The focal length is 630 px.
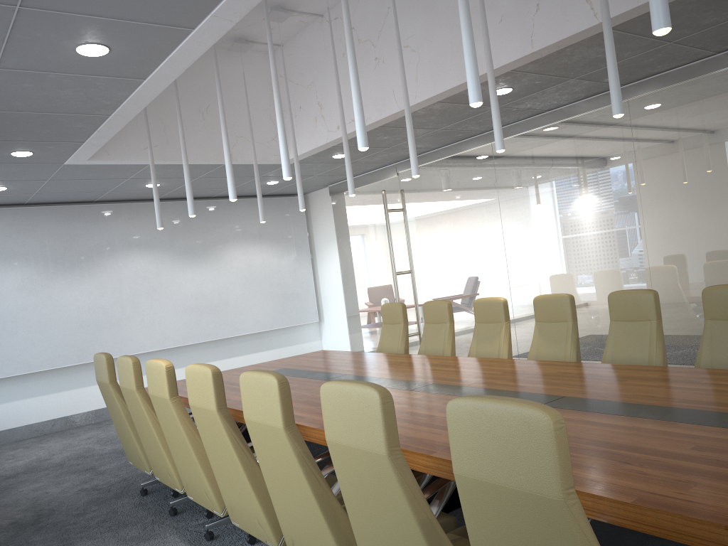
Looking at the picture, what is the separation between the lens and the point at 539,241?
26.5 feet

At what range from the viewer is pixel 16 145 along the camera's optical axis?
6.19m

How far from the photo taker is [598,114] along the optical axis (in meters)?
7.25

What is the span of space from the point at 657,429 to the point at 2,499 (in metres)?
6.32

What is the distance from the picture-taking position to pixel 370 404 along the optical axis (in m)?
2.43

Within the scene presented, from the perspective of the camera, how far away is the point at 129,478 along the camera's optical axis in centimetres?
660

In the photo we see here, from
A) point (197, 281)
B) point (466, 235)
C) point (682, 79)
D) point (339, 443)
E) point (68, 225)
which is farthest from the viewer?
point (197, 281)

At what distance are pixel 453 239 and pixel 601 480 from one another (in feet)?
22.8

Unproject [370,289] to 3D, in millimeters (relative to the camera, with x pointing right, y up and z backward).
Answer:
(106, -294, -11105)

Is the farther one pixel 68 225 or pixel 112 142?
pixel 68 225

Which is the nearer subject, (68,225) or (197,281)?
(68,225)

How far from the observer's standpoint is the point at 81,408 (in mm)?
9900

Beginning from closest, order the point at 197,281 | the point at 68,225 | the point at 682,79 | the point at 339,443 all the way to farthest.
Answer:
the point at 339,443 < the point at 682,79 < the point at 68,225 < the point at 197,281

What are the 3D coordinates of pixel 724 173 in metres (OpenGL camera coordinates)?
(3.57, 0.99, -6.23)

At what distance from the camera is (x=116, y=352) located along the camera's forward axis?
1007 cm

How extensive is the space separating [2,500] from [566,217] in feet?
22.9

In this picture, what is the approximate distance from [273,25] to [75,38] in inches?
167

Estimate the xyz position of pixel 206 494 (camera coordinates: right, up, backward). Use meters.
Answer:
(-1.11, -1.57, -4.46)

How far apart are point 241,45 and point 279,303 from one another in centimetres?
519

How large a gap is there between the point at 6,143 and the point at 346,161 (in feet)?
10.8

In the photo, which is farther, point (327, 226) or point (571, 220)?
point (327, 226)

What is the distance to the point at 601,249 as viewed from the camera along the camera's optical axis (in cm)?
740

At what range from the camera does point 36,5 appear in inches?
135
